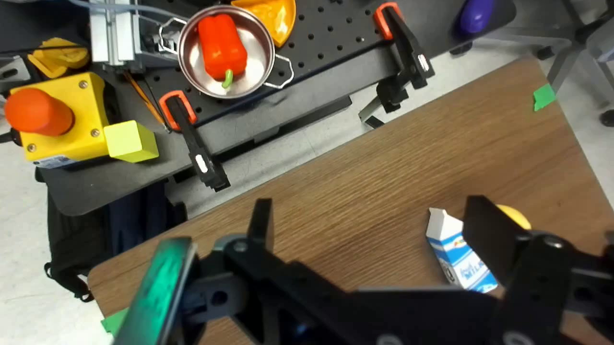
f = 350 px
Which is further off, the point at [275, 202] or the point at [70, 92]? The point at [275, 202]
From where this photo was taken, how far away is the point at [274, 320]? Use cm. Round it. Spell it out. Ten centimetres
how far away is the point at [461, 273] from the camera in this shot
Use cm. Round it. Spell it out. Forty centimetres
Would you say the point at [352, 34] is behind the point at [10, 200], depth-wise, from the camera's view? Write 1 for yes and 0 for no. 0
